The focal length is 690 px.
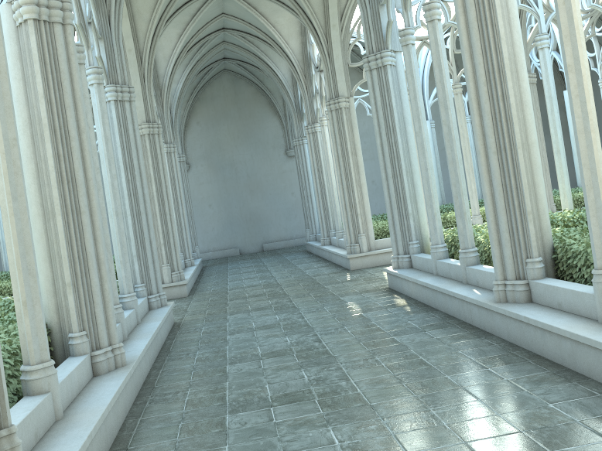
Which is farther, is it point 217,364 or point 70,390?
point 217,364

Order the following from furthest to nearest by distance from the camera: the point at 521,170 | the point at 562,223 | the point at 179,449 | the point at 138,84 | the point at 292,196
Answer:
1. the point at 292,196
2. the point at 138,84
3. the point at 562,223
4. the point at 521,170
5. the point at 179,449

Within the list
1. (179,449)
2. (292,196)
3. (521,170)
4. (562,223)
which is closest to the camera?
(179,449)

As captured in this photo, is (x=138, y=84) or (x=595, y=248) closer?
(x=595, y=248)

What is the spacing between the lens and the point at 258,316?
1124 cm

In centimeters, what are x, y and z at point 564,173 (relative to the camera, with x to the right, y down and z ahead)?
(467, -92, 1213)

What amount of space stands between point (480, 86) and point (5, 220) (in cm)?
479

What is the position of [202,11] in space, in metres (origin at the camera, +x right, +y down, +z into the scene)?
(-2.75, -5.95, 18.90)

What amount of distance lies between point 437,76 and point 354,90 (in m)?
7.72

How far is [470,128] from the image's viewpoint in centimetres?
2542

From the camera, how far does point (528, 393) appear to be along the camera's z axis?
5.33 m

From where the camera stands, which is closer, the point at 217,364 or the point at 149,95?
the point at 217,364

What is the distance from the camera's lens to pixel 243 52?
2409 centimetres

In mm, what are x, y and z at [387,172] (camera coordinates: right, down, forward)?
(1485, -921, 11785)

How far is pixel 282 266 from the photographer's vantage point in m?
20.0

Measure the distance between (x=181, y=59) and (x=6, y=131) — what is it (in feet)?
52.7

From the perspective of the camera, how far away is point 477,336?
7466mm

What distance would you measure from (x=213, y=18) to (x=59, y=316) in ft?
51.0

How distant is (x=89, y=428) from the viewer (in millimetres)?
4857

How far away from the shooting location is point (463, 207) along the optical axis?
351 inches

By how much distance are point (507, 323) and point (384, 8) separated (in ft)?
21.4

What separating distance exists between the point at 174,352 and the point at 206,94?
20.8 metres

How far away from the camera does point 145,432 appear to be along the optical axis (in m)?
5.81
